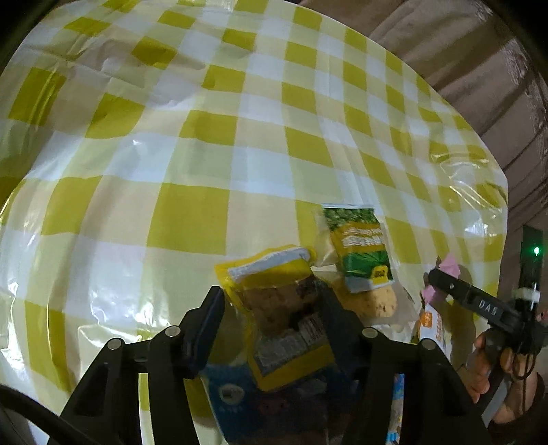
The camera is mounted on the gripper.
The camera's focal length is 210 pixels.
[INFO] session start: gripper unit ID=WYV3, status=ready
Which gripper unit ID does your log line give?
WYV3
i need the depth for the green packet near (360, 246)
Use centimeters. A rough figure will do. Reply in plain English.
From the viewpoint of this photo, the green packet near (360, 246) is 14 centimeters away.
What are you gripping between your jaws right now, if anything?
Nothing appears gripped; the jaws are open.
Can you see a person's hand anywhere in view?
Yes, a hand is visible at the right edge.
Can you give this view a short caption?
A black gripper reaches toward a cluster of colourful packets on a checked table covering.
